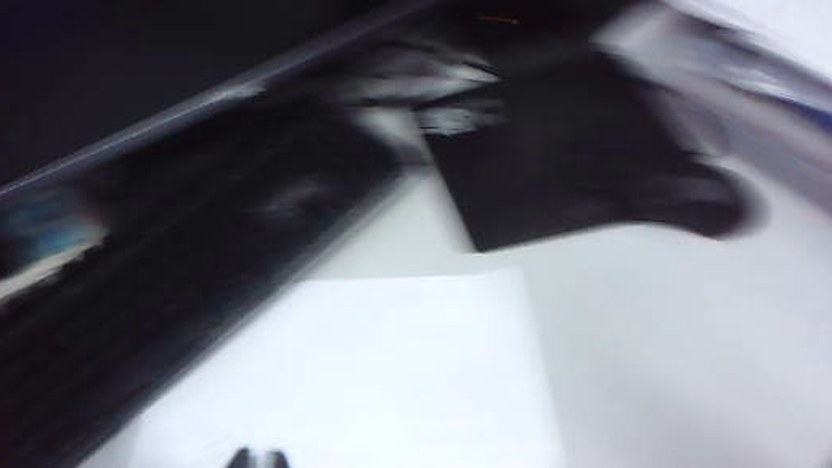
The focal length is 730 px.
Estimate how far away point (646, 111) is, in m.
0.71
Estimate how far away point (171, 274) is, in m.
0.58
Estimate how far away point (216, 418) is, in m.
0.53
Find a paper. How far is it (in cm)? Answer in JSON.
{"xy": [402, 396], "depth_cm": 53.6}
